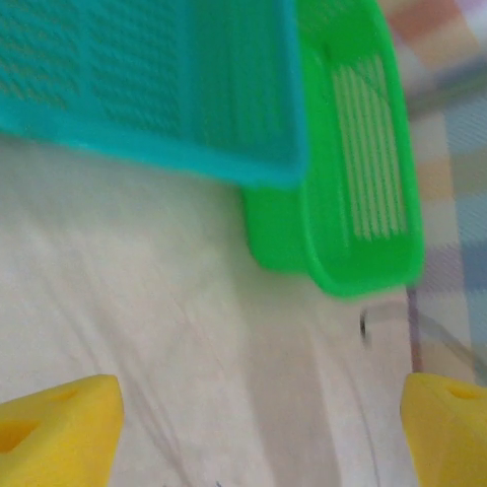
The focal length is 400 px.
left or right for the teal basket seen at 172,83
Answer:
left
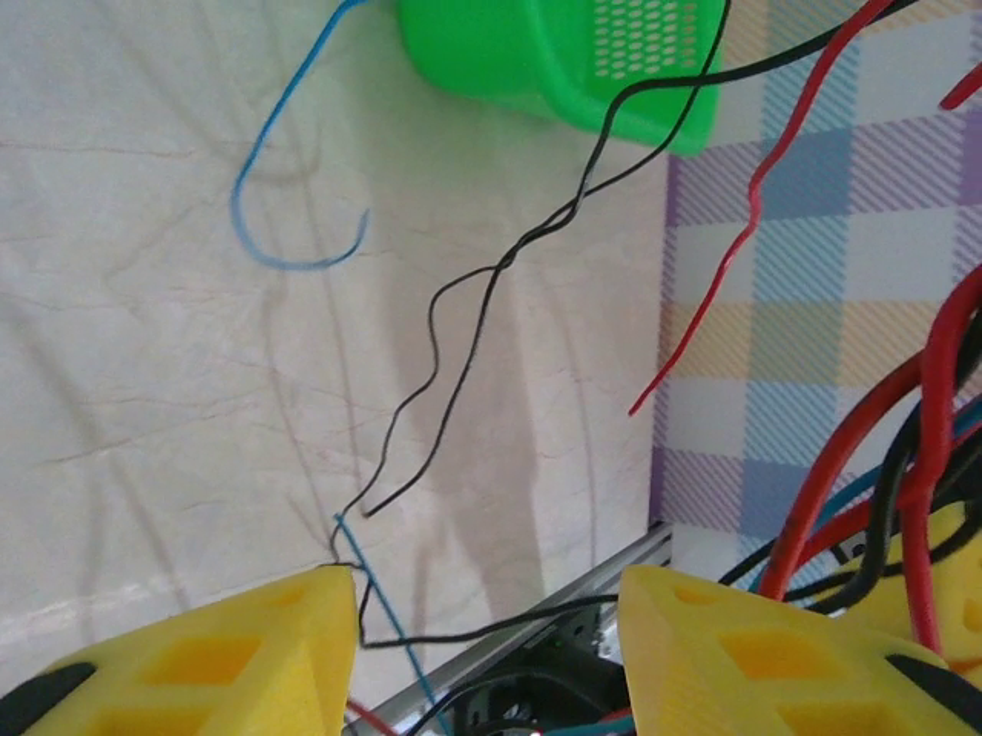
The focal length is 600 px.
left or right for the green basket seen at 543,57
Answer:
right
